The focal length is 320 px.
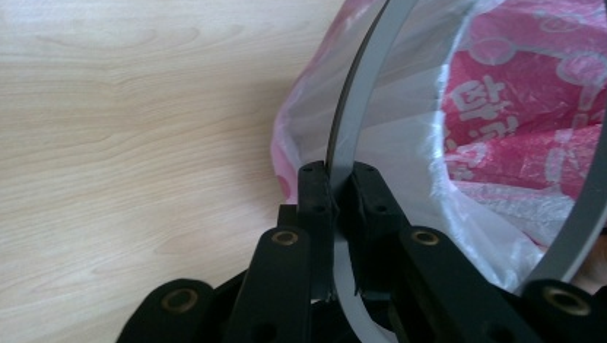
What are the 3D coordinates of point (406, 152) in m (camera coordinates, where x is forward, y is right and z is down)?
(0.171, 0.056, -0.010)

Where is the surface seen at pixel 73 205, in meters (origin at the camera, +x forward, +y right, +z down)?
(0.309, -0.225, 0.033)

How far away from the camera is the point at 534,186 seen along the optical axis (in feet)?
0.870

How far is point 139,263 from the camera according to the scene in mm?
339

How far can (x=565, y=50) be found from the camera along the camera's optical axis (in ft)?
0.790

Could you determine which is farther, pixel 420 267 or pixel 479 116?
pixel 479 116

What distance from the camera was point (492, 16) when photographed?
240 millimetres

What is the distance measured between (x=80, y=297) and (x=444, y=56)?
15.19 inches

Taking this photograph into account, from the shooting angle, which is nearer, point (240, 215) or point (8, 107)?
point (8, 107)

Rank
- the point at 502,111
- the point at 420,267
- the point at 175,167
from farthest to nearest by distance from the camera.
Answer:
the point at 175,167, the point at 502,111, the point at 420,267

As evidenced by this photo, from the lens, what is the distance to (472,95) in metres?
0.297

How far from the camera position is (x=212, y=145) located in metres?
0.359

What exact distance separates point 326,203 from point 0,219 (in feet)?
1.141

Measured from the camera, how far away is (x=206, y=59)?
34.6cm

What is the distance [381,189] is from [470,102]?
0.263 meters

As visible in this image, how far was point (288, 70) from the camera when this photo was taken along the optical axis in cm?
38.8

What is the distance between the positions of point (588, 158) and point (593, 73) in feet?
0.215

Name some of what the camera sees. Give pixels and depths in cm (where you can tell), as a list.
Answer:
- bag (498,120): 29.7 cm
- grey band (359,105)
